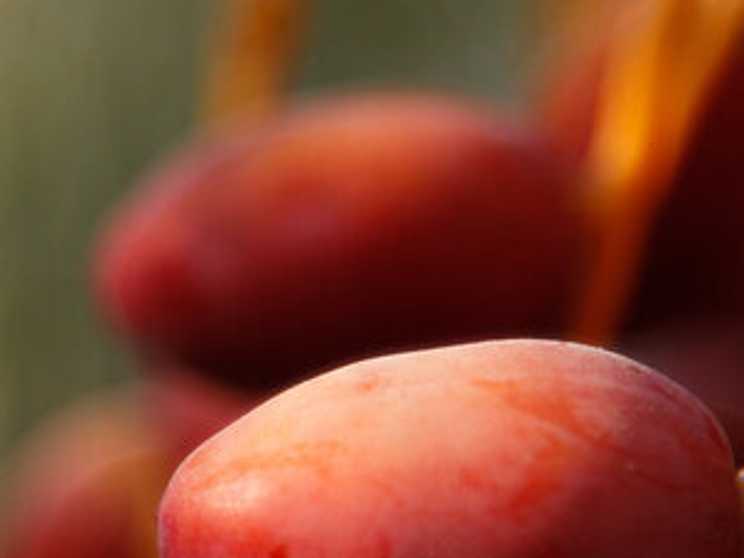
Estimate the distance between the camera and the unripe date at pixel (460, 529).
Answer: Approx. 18.4 centimetres
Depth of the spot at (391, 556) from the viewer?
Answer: Approx. 18.4 centimetres
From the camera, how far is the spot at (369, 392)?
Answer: Approx. 19.1 centimetres
